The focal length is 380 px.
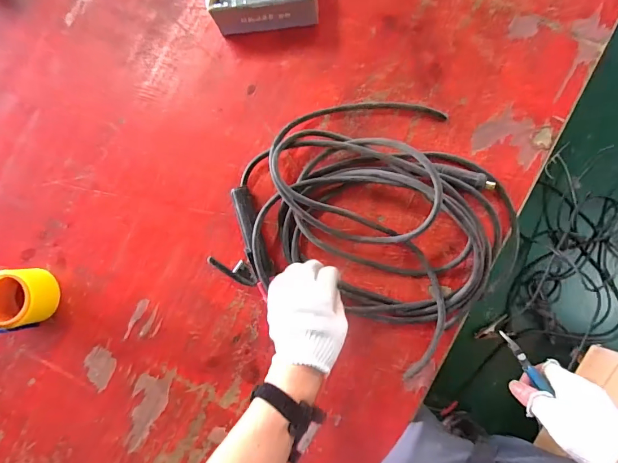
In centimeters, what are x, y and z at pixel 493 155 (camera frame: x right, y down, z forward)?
(28.7, -11.8, 58.4)

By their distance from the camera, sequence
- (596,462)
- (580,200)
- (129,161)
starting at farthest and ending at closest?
(580,200) > (129,161) > (596,462)

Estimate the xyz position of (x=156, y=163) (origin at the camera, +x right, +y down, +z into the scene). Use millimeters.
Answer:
(-262, -116, 643)

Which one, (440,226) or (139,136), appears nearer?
(440,226)

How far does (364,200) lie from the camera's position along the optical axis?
60.1 cm

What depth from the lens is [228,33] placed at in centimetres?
62.7

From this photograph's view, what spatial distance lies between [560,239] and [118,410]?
4.446 ft

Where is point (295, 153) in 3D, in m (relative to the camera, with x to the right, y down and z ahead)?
(-0.023, -0.128, 0.620)

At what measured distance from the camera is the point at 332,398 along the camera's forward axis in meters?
0.596

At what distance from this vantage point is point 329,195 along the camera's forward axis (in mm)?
603

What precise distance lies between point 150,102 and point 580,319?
1385 millimetres

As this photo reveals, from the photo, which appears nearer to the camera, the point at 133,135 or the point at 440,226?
the point at 440,226

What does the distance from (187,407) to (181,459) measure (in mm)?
88

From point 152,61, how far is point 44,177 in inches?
10.89

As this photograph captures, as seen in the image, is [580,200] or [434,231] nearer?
[434,231]

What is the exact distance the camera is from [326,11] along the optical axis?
62.0 centimetres

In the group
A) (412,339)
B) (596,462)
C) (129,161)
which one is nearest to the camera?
(596,462)

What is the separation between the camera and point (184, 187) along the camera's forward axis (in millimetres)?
639

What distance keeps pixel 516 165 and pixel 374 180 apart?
21.9 centimetres

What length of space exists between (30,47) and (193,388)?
2.240ft

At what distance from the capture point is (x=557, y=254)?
1251 millimetres

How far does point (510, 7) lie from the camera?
23.37 inches

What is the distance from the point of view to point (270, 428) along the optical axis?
15.90 inches
